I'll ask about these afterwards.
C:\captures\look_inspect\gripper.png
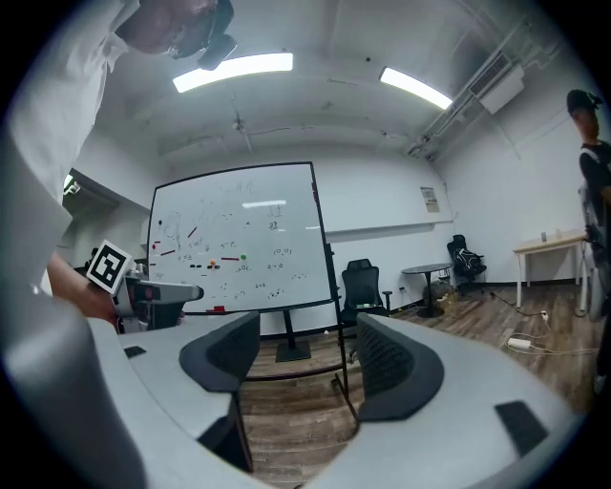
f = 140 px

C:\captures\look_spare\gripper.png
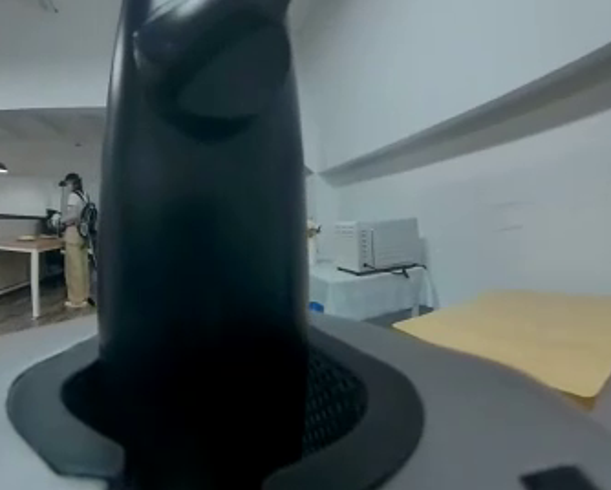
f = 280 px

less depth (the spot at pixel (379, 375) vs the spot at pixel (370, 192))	The spot at pixel (379, 375)
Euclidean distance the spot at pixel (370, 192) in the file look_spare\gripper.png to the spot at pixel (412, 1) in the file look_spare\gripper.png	1.40 metres
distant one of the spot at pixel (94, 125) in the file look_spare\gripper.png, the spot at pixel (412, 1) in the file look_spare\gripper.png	The spot at pixel (94, 125) in the file look_spare\gripper.png
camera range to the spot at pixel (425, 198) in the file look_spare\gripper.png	1.77 metres
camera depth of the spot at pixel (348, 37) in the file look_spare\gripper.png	1.92 metres
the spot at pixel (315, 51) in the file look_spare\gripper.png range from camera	2.40 metres
